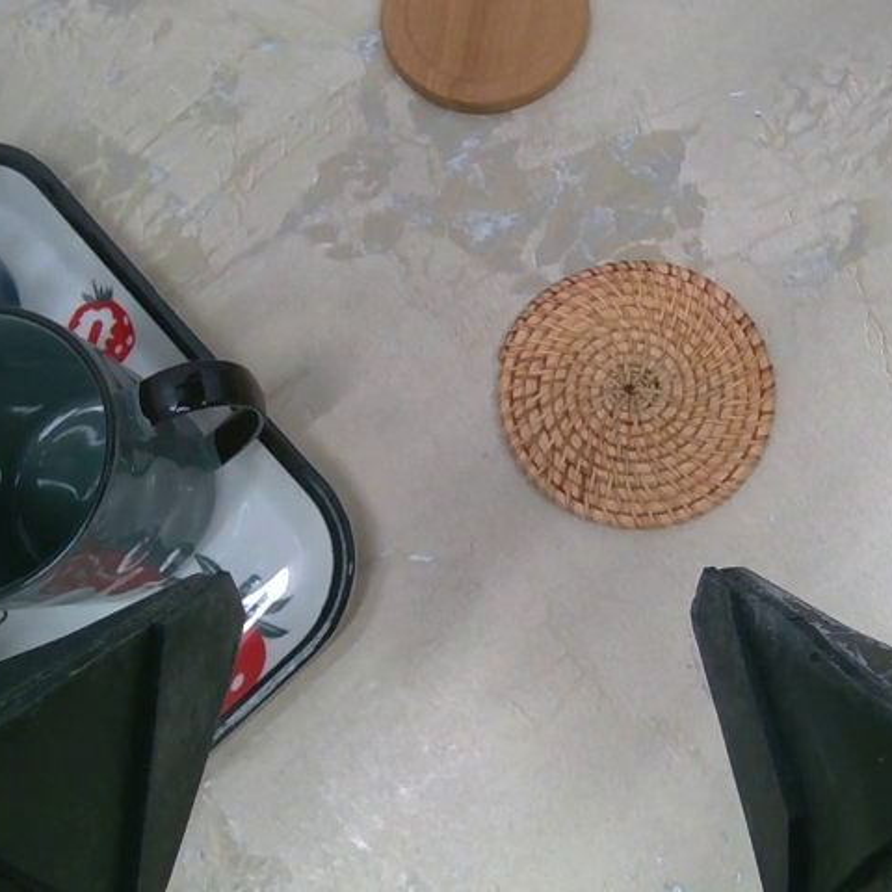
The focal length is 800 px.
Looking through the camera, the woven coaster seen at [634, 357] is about 31.4 cm away.
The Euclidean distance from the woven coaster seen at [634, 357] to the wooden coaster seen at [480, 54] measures 14.9 cm.
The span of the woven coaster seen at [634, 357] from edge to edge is 10.6 cm.
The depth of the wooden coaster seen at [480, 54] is 34.0 cm.
